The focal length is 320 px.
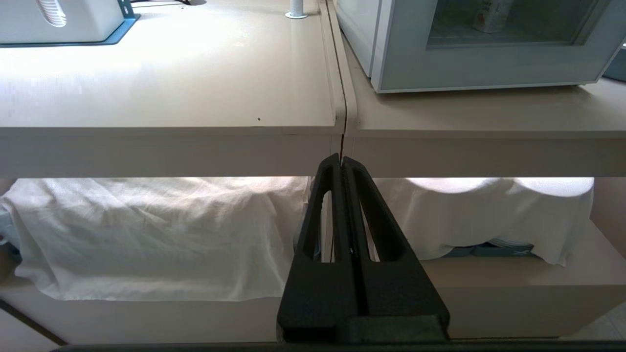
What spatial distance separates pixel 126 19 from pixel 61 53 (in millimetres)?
186

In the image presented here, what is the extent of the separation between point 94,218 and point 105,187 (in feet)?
0.260

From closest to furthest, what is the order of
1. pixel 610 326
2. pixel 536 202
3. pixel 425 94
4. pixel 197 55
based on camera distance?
pixel 425 94, pixel 197 55, pixel 536 202, pixel 610 326

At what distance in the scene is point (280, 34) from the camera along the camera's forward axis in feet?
2.281

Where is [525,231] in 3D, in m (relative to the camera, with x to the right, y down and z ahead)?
(0.530, 0.126, 0.778)

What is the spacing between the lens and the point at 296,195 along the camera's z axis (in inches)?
29.46

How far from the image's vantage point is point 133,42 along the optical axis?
0.648m

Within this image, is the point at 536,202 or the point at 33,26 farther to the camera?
the point at 536,202

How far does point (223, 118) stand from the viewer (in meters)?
0.451

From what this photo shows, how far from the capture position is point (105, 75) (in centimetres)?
54.1

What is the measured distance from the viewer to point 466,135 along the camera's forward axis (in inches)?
17.77

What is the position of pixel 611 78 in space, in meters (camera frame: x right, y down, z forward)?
(0.541, -0.185, 0.568)

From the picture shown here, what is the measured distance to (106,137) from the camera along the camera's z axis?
44.2 centimetres

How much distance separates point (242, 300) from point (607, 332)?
1.259 metres

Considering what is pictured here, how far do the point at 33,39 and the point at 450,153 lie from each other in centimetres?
80.7

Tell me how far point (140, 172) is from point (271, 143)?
21.6 centimetres

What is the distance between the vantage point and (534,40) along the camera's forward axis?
473mm

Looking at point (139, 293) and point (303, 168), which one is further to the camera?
point (139, 293)

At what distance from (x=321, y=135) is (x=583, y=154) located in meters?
0.408

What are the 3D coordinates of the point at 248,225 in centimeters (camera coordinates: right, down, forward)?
(-14.9, 10.4, 74.3)

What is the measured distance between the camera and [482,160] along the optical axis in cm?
48.6

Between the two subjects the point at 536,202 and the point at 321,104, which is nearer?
the point at 321,104

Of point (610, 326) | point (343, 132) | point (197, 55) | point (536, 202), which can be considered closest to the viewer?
point (343, 132)
